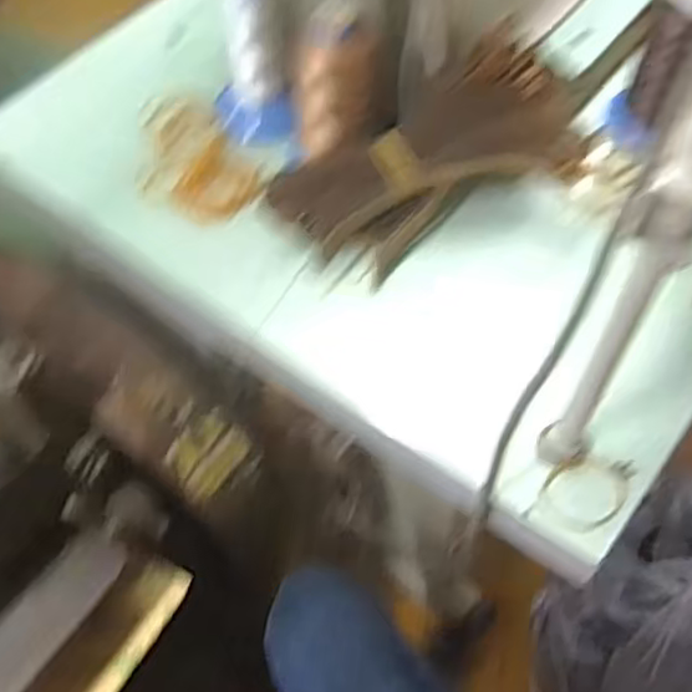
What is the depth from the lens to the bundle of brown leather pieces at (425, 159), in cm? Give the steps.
Edges: (313, 248), (566, 82)
Physical span parallel to the image plane: about 20.1 cm
Apparent span = sqrt((566 - 313)^2 + (248 - 82)^2) = 303 px
Focal length: about 800 px
Depth = focal length * physical span / apparent span = 800 * 20.1 / 303 = 53.1 cm
